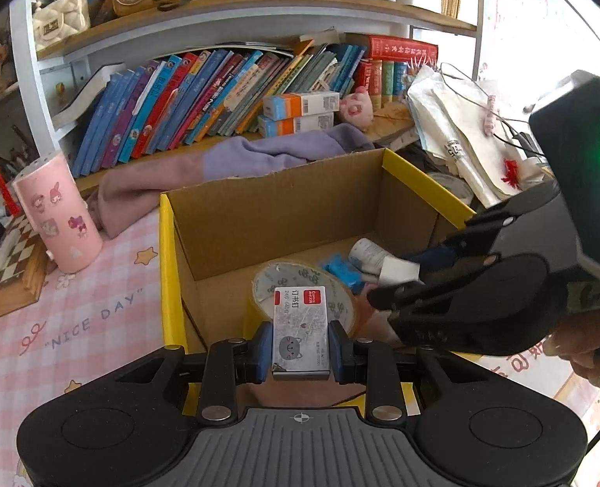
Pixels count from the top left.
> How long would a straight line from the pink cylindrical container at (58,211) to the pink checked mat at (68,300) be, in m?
roughly 0.117 m
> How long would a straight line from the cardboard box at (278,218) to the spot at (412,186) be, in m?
roughly 0.140 m
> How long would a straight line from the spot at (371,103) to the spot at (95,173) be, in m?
roughly 0.590 m
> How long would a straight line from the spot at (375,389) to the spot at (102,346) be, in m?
roughly 0.298 m
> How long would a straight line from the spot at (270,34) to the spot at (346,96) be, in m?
roughly 0.254 m
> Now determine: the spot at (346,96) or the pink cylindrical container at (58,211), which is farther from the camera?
the spot at (346,96)
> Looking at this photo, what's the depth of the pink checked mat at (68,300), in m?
roughly 0.288 m
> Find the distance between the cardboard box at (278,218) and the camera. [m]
roughly 0.301 m
